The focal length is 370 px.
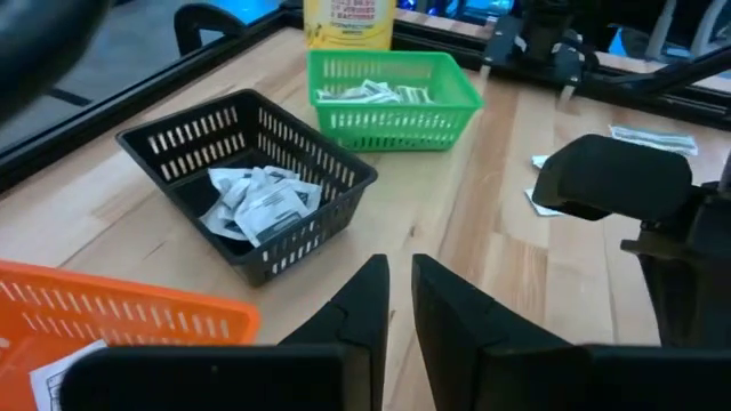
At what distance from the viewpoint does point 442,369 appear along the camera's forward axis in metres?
0.078

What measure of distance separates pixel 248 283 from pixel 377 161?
17.1 cm

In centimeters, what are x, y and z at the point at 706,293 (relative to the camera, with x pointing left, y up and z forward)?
(-11.7, -3.0, 12.7)

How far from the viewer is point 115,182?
0.304 m

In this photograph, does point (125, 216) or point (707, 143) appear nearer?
point (125, 216)

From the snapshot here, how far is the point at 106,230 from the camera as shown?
0.267 m

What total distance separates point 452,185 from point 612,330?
0.161 meters

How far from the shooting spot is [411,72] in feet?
1.353

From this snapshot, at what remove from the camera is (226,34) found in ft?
1.619

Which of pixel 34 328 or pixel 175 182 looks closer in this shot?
pixel 34 328

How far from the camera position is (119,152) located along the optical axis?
331mm

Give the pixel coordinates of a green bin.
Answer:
[392, 97]

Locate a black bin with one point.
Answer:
(247,195)

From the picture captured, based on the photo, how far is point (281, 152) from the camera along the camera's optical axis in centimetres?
31.7

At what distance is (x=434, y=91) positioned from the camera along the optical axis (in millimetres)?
410

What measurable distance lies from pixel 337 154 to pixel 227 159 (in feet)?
0.391

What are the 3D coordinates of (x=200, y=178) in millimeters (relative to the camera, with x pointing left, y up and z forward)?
(142, 26, 312)

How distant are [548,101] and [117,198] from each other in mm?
480

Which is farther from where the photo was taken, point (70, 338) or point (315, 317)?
point (70, 338)
